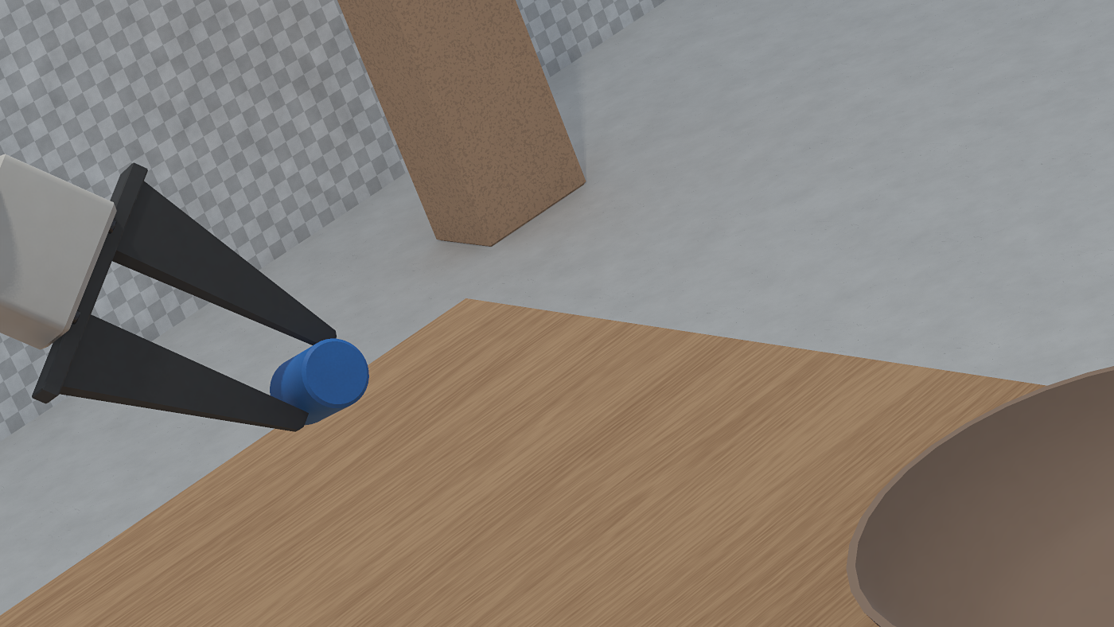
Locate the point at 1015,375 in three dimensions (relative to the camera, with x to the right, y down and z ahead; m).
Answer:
(0.505, 0.068, 3.131)

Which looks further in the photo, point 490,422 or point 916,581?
point 490,422

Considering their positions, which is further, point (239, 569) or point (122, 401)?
point (239, 569)

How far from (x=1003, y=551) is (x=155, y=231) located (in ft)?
1.003

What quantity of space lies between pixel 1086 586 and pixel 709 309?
267.5 centimetres

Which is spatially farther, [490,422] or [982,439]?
[490,422]

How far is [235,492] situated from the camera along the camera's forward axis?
1.242 metres

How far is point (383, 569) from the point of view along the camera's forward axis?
1123 mm

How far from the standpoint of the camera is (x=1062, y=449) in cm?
95.3

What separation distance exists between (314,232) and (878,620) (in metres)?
3.577

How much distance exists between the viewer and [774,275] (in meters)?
3.614

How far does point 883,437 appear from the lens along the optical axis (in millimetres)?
1071

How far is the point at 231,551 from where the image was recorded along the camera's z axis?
1190 millimetres

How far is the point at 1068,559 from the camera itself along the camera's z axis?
935 millimetres

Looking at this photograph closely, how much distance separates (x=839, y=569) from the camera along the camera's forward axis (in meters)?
0.994

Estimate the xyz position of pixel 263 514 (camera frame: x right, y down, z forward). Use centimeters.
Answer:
(-12.5, 8.6, 121.1)

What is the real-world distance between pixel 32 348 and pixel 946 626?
331.7cm
